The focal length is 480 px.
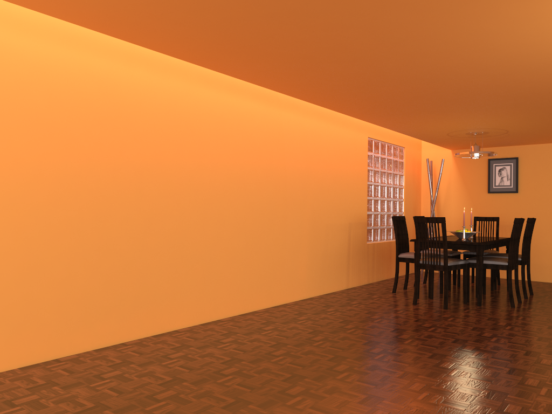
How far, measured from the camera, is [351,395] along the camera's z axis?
2.17 meters

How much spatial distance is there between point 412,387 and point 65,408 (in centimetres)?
155

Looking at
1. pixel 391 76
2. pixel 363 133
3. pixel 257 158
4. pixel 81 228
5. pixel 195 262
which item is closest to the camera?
pixel 81 228

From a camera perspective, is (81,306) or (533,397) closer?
(533,397)

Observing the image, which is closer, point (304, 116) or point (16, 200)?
point (16, 200)

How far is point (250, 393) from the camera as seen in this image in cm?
218

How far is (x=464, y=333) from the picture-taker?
10.9ft

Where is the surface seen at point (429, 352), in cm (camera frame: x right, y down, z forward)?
(92, 87, 286)

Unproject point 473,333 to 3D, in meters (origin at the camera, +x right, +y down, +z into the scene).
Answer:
(1.37, 0.88, 3.31)

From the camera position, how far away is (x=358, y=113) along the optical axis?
168 inches

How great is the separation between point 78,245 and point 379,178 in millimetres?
3959

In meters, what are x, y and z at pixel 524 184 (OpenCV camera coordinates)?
(3.15, -0.28, 6.07)

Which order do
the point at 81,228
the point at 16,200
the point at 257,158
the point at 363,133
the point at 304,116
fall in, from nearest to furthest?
the point at 16,200
the point at 81,228
the point at 257,158
the point at 304,116
the point at 363,133

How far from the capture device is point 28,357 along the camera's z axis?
8.31 feet

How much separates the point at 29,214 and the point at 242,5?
155 centimetres

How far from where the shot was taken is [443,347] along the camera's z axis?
9.71 feet

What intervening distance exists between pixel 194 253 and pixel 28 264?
3.86 ft

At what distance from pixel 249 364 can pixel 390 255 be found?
3.84 metres

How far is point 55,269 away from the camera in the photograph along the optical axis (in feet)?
8.68

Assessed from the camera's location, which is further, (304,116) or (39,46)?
(304,116)

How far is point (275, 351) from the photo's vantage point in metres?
2.84

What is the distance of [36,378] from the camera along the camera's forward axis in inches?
92.3

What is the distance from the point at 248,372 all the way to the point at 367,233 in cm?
343
